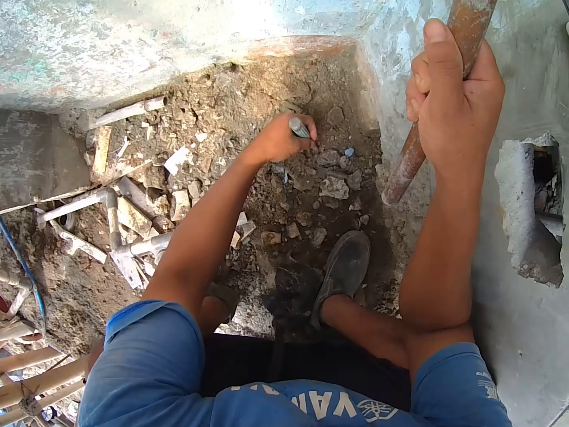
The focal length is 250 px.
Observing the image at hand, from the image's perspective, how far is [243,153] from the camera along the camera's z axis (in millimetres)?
367

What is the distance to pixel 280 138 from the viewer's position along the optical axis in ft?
1.23

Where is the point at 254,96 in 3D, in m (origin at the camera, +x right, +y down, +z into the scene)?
(-0.068, -0.256, 0.498)

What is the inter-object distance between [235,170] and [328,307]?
37.0 cm

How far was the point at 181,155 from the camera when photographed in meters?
0.56

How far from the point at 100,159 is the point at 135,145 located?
12.9cm

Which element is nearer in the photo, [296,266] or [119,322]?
[119,322]

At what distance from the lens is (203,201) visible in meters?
0.34

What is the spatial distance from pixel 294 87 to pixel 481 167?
44.6 cm

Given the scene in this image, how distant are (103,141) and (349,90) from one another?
0.66 m

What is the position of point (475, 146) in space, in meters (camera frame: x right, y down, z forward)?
(0.123, -0.044, 0.121)

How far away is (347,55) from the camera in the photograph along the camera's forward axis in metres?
0.44

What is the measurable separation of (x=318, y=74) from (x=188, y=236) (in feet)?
1.41

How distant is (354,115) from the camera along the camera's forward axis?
50.8 centimetres

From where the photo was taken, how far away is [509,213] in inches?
7.14

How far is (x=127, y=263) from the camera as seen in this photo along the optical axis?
0.64 metres

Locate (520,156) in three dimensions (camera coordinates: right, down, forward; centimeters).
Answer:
(24.5, -6.0, 16.3)

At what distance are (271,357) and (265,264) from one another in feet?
0.82

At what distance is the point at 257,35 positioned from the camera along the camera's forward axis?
35.3cm
